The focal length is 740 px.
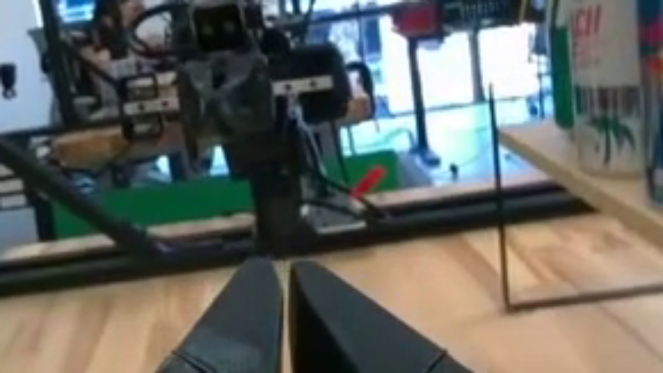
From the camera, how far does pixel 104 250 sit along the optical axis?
2.606ft

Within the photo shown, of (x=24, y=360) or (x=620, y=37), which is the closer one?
(x=620, y=37)

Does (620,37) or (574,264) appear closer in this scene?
(620,37)

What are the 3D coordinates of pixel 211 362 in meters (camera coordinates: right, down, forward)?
(-0.012, 0.017, 0.072)

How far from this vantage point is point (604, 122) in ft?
1.297

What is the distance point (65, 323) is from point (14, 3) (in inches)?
119.65

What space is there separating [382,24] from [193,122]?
10.814 ft

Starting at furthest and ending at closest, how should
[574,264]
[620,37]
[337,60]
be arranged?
[574,264] → [337,60] → [620,37]

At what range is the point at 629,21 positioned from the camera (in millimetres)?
371

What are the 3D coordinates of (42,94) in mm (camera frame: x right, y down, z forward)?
(-940, -297, 2306)

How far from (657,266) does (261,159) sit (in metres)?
0.355

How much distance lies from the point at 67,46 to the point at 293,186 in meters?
1.542

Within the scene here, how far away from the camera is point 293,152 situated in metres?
0.739

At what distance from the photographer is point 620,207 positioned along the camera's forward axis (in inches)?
14.70

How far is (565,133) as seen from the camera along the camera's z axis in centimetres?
50.3

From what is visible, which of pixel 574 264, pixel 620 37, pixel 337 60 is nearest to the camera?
pixel 620 37

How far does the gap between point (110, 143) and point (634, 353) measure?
1680 mm

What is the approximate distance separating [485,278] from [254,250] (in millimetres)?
238

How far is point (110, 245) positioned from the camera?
80.1 cm

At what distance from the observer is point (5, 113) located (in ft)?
7.434

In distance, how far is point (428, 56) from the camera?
3.836m

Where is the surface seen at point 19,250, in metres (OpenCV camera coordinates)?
(-0.389, 0.080, 0.881)
